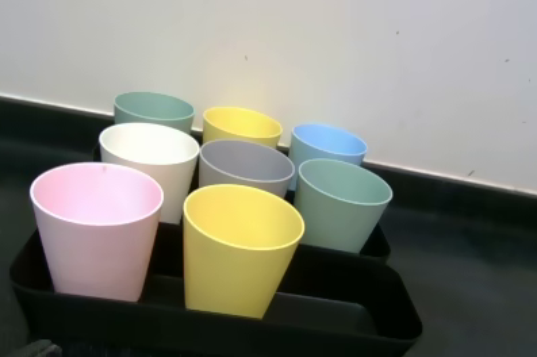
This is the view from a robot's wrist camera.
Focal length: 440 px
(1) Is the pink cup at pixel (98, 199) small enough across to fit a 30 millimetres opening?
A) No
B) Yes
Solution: A
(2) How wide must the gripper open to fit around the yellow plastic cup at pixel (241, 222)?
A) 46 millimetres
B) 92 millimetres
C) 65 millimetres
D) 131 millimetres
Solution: C
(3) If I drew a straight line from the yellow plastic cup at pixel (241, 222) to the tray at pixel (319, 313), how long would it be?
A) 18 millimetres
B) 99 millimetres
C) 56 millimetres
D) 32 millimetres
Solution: B
